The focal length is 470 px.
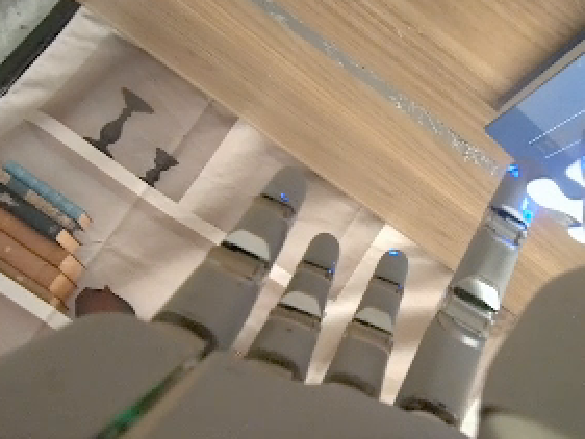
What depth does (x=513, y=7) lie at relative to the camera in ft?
0.712

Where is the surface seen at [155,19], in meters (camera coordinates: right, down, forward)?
(-0.129, -0.184, 0.545)

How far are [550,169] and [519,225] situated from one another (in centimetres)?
13.9

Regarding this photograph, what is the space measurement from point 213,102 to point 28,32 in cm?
24.6

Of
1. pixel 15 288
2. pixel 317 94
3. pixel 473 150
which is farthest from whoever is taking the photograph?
pixel 15 288

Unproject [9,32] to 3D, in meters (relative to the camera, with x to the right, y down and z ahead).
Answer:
(-0.332, -0.207, 0.704)

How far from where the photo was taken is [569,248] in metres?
0.343

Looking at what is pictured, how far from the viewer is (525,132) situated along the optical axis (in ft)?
0.796

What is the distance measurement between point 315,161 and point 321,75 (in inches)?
7.10

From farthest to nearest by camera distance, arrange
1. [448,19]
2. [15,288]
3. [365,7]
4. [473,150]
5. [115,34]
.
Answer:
[115,34], [15,288], [473,150], [365,7], [448,19]

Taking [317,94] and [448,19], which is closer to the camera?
[448,19]

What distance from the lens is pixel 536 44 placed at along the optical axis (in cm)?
22.2

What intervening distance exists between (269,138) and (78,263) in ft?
0.844

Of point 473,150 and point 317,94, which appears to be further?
point 317,94

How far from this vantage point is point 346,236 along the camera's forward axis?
0.594m

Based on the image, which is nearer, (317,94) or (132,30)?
(317,94)

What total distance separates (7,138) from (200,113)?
0.701 ft

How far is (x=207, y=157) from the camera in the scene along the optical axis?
24.91 inches

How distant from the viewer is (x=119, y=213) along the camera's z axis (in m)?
0.622

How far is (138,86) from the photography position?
654 mm

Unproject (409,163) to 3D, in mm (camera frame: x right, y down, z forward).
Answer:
(107, -47, 418)

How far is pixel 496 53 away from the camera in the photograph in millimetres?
246

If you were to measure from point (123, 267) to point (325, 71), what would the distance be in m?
0.348
